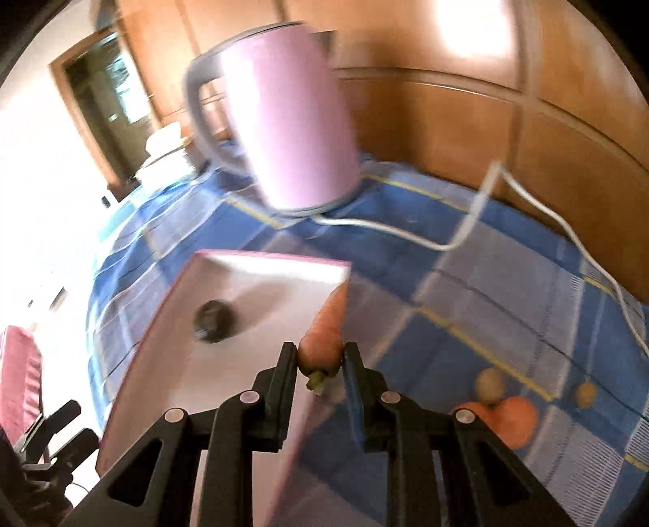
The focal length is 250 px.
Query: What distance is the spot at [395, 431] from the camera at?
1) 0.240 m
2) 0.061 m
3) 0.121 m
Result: 2
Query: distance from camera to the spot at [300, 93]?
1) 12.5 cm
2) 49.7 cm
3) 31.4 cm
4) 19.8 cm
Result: 4
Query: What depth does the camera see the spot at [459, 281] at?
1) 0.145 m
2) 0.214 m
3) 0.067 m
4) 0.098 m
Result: 2
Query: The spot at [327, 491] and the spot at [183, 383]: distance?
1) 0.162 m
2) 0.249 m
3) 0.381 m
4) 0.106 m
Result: 1
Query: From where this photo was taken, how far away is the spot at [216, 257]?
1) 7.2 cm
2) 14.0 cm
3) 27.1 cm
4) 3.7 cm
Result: 3
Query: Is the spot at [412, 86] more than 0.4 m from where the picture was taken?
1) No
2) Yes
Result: 1
